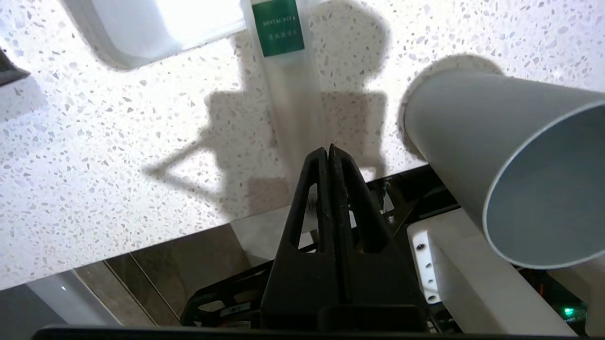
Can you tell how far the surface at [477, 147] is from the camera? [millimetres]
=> approx. 127 millimetres
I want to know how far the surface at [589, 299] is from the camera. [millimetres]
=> approx. 282 millimetres
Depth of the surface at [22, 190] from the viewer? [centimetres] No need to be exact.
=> approx. 22 centimetres
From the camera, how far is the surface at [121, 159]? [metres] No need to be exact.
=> approx. 0.22 metres
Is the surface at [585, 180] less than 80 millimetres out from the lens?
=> nope
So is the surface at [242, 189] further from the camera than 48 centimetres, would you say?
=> nope
